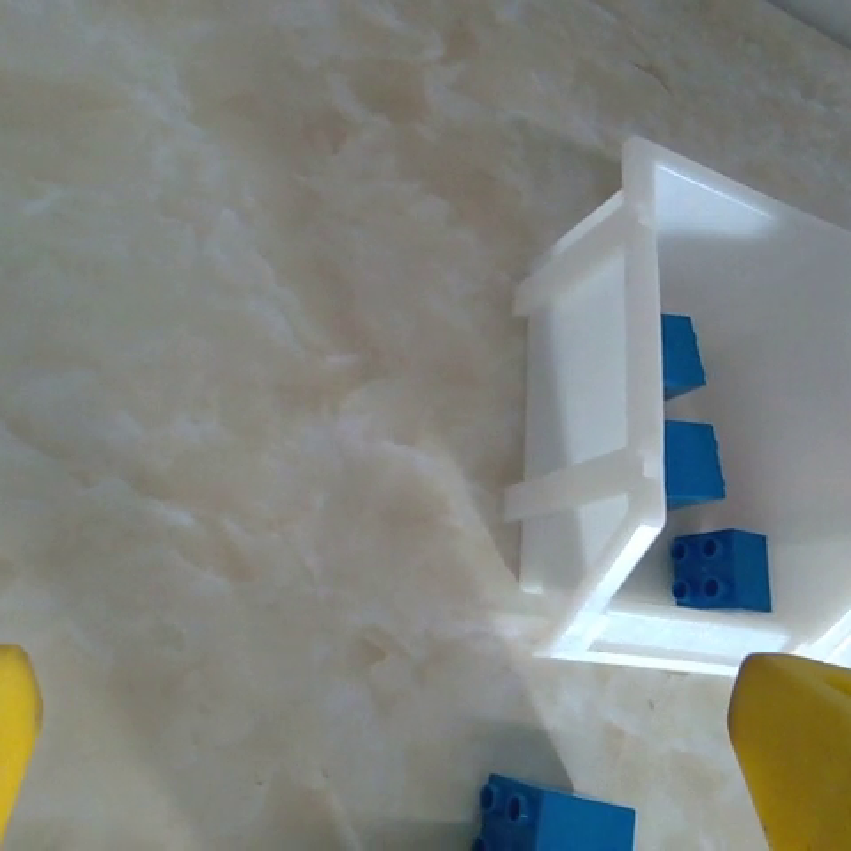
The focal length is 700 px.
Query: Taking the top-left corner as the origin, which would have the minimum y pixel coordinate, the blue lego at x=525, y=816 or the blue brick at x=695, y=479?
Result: The blue brick.
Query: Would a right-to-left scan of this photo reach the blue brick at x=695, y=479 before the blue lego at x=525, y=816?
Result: Yes.
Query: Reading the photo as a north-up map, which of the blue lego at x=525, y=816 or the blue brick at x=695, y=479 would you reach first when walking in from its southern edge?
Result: The blue lego.
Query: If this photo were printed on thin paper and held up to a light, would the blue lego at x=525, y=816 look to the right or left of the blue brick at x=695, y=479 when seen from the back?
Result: Right.
